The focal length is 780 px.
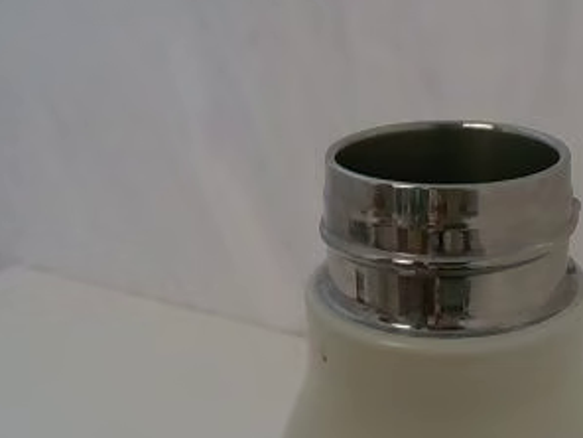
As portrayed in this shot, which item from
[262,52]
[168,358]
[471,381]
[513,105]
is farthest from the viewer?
[168,358]

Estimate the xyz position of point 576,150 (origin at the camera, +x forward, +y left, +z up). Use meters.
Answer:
(0.382, -0.143, 0.035)

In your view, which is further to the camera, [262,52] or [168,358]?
[168,358]

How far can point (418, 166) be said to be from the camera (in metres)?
0.145

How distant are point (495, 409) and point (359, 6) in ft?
1.151

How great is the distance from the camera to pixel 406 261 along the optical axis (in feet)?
0.370

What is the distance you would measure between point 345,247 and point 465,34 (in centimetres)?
30.7

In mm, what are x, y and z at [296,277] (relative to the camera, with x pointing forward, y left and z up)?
(549, -4, -41)

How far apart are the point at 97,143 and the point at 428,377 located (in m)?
0.538

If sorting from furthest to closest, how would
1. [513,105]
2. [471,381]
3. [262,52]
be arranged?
[262,52], [513,105], [471,381]

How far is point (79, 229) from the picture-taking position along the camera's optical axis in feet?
2.233

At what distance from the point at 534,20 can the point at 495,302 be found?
0.297 meters

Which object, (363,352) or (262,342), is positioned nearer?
(363,352)

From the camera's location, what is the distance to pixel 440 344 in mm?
112

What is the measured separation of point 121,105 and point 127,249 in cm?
12.4

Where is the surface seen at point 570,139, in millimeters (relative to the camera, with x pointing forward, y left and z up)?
(382, -140, 41)

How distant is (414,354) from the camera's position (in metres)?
0.113

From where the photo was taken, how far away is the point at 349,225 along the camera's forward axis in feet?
0.390

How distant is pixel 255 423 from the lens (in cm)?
48.7

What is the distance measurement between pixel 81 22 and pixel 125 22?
0.144 ft

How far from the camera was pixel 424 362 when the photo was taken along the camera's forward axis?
0.113 meters

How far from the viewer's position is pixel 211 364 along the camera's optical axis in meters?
0.568

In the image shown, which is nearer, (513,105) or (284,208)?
(513,105)
